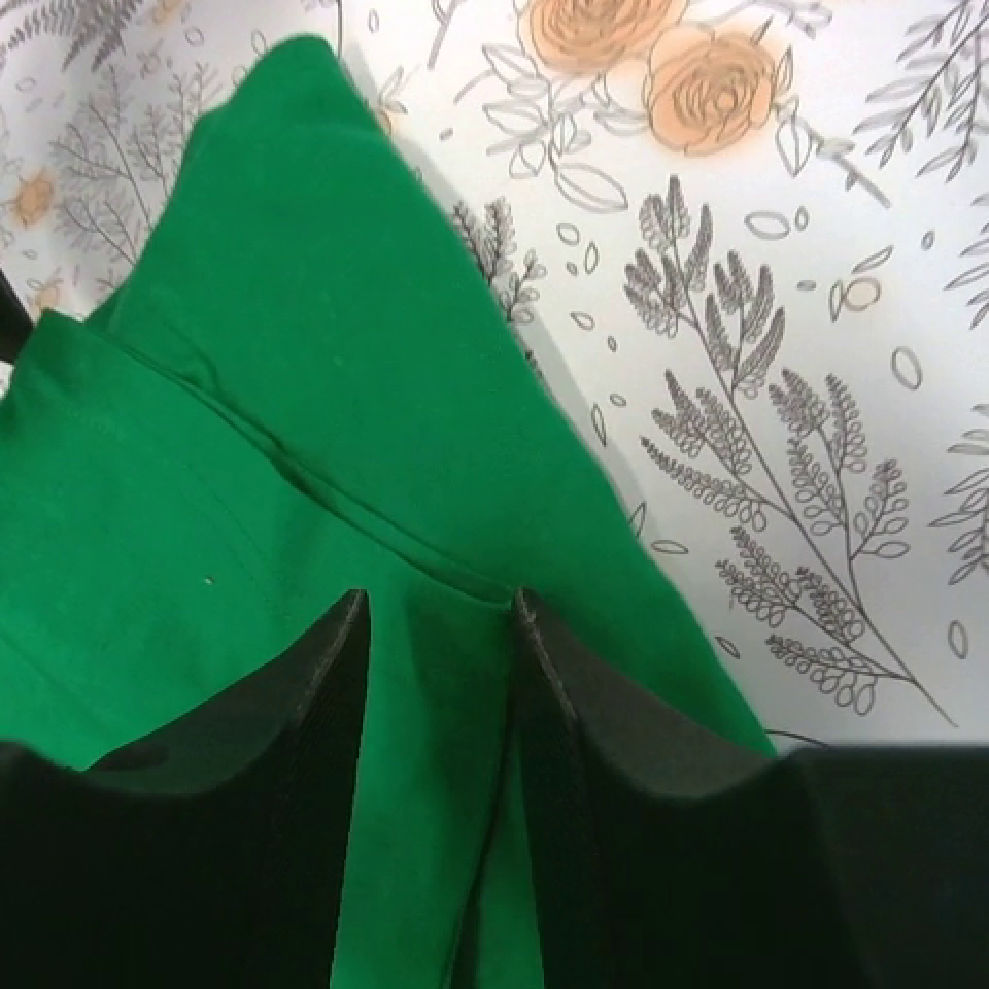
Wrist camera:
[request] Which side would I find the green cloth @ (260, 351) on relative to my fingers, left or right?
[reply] Left
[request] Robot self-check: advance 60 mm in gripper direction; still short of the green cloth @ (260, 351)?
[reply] Yes
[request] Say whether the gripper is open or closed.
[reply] The gripper is open, with a gap between its two fingers.
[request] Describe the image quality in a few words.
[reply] Well lit, slightly soft focus.
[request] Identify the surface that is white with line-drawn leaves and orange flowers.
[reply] It is a flat surface covered in a botanical print, possibly a tablecloth.
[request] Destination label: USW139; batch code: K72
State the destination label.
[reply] The destination label is USW139.
